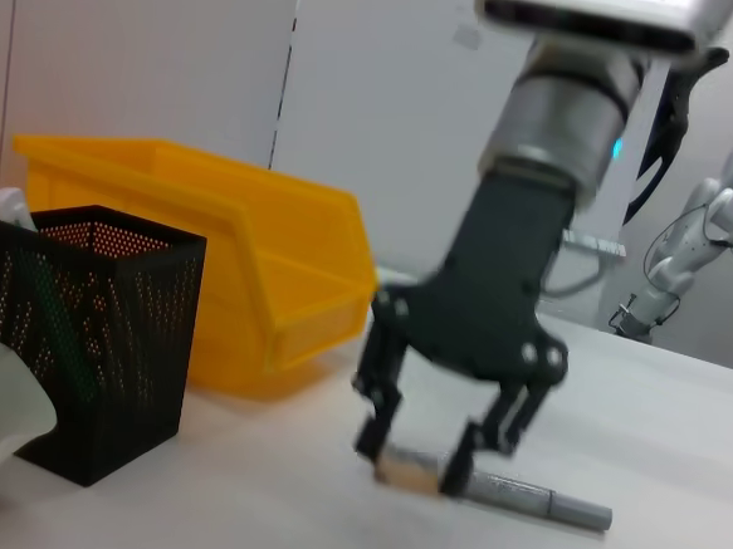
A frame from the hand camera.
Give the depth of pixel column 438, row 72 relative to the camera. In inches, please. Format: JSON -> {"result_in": 32.5}
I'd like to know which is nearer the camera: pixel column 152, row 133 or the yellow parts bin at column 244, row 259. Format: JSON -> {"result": "yellow parts bin at column 244, row 259"}
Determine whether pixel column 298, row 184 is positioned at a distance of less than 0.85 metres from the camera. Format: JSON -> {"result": true}
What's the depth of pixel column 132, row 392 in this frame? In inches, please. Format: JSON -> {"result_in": 14.2}
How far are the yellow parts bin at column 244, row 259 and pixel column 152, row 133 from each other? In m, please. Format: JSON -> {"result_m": 0.294}
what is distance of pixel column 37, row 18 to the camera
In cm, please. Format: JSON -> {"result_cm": 52.6}
